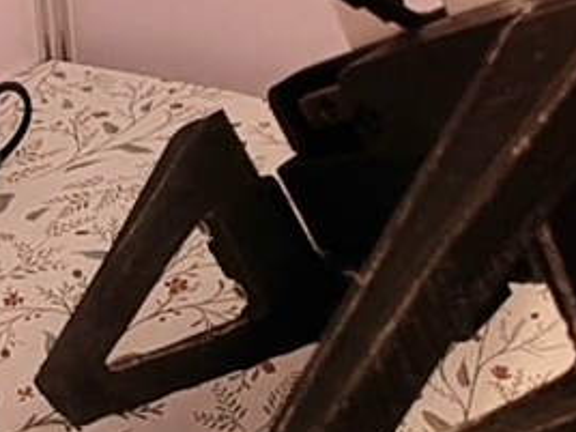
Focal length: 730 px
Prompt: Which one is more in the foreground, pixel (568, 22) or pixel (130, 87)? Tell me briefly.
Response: Pixel (568, 22).

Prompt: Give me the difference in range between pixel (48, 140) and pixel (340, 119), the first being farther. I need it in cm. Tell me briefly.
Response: About 46.8 cm.

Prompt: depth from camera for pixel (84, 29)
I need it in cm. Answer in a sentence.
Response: It's about 85.5 cm away.

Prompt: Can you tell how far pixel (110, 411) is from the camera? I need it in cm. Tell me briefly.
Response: Somewhere near 15.9 cm.

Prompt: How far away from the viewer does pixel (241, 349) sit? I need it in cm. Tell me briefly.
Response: Approximately 18.0 cm.

